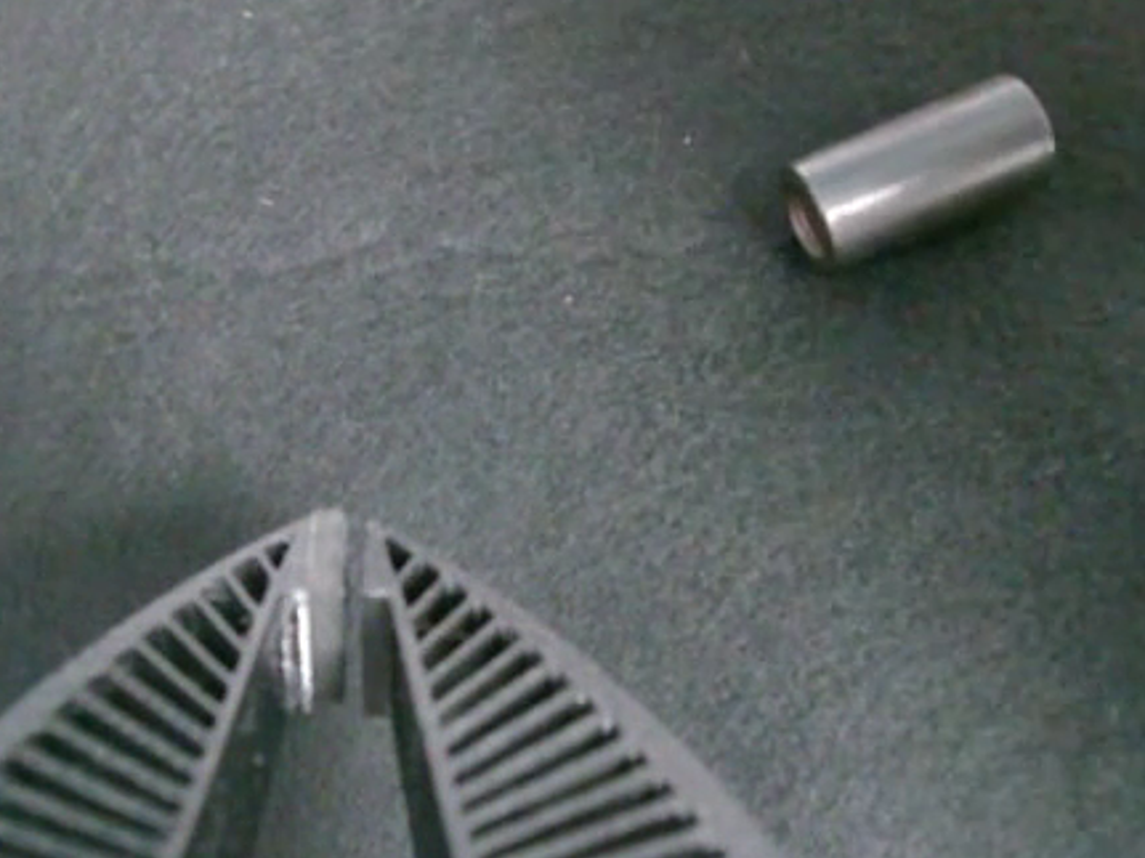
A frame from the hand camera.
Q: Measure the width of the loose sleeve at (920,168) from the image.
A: Around 17 mm across.
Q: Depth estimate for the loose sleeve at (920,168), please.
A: Roughly 171 mm.
